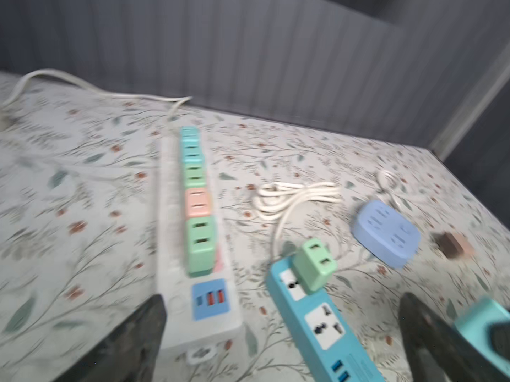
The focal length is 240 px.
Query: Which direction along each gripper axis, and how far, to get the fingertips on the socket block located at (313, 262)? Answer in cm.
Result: right: 3.6; down: 10.5; forward: 12.4
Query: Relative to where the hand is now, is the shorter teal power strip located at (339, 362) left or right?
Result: right
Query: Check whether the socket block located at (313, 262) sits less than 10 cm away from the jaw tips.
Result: no
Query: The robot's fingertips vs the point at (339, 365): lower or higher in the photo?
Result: higher
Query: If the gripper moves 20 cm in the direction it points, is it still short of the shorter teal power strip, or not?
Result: no
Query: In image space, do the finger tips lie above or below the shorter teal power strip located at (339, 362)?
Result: above
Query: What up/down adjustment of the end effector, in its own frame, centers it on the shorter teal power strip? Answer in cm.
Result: down: 17.1
